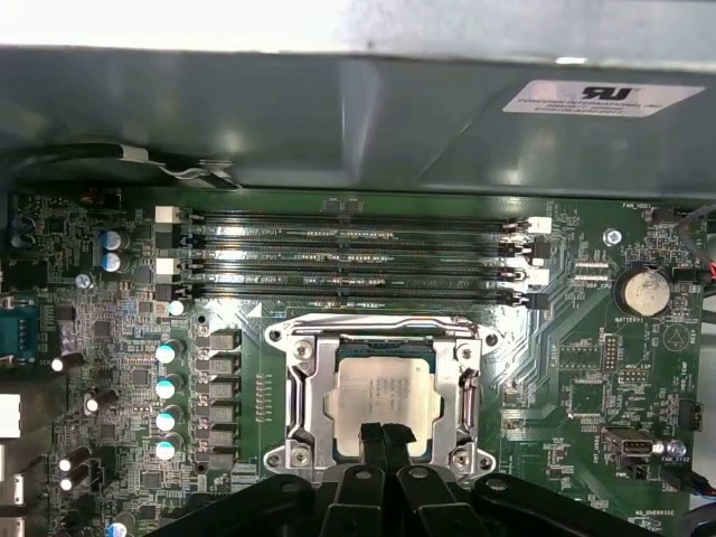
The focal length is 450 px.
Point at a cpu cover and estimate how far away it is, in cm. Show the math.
Position in the image: (330, 382)
Edges: (286, 397), (478, 399)
Size in the image = √((478 − 286)² + (399 − 397)²) = 192 px
Physical size ≈ 8.2 cm
Depth = focal length × physical size ÷ size in the image = 450 × 8.2 ÷ 192 = 19.2 cm
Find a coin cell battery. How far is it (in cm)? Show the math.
Position in the image: (643, 291)
Edges: (614, 292), (670, 292)
Size in the image = 670 − 614 = 56 px
Physical size ≈ 2.3 cm
Depth = focal length × physical size ÷ size in the image = 450 × 2.3 ÷ 56 = 18.5 cm
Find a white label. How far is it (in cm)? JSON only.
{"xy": [587, 97], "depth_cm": 8.1}
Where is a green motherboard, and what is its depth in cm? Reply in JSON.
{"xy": [582, 382], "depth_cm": 19.7}
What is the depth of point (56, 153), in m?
0.129
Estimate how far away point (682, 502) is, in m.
0.201
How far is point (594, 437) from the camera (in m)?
0.199
